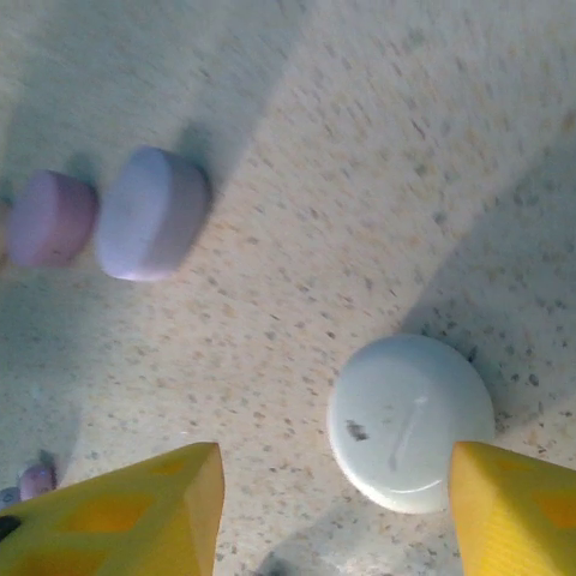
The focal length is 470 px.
Consider the small purple earbud at pixel (34, 480). Is the white round case at pixel (412, 420) to its right or its left in the image? Answer: right
Using the white round case at pixel (412, 420) as the baseline, is the small purple earbud at pixel (34, 480) farther from the camera or closer to it? Answer: farther
